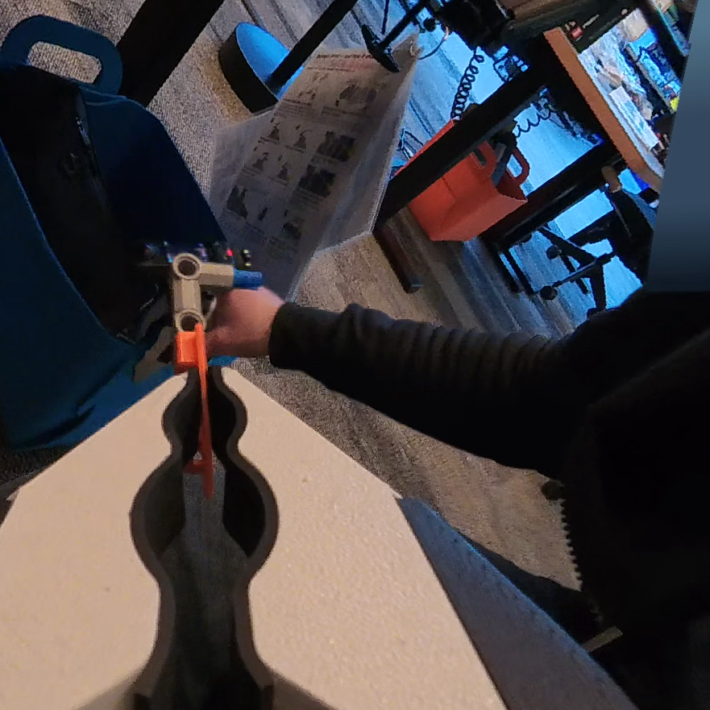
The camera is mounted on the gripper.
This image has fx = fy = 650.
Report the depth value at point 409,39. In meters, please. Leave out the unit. 0.933
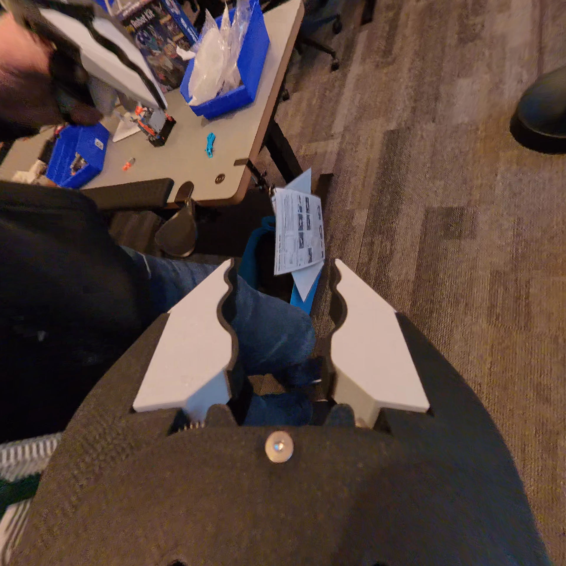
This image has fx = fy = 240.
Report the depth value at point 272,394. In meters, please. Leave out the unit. 0.914
